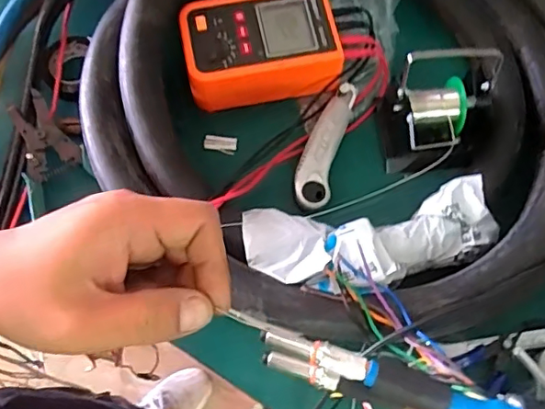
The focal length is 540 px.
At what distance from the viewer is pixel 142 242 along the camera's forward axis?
234mm

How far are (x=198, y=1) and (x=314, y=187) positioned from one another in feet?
0.758

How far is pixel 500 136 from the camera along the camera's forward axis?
56.6 centimetres

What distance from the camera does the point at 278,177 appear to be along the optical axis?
550mm

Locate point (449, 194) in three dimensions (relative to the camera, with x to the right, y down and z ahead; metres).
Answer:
(0.166, -0.009, 0.519)

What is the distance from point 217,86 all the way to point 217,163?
81 millimetres

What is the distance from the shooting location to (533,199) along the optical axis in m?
0.504

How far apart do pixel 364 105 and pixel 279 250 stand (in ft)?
0.729

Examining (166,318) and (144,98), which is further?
(144,98)

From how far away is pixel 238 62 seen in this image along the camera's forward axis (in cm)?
56.3

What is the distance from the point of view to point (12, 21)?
59.9 cm

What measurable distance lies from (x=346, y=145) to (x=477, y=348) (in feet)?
0.777

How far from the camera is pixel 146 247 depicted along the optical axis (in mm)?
237

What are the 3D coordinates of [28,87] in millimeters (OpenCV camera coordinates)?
(-259, -123, 570)

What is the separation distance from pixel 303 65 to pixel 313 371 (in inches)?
12.47

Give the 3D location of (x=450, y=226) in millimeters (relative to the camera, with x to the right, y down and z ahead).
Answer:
(162, 21, 504)

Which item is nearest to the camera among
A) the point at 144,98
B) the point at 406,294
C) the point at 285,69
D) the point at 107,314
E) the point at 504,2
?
the point at 107,314

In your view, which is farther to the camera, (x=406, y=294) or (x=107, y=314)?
(x=406, y=294)

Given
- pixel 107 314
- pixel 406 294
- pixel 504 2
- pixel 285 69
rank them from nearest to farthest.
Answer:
1. pixel 107 314
2. pixel 406 294
3. pixel 285 69
4. pixel 504 2

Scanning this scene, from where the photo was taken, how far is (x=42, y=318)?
0.709 feet

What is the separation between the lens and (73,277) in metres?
0.218

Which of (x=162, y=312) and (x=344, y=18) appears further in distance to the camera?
(x=344, y=18)

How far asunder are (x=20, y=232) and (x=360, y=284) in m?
0.284
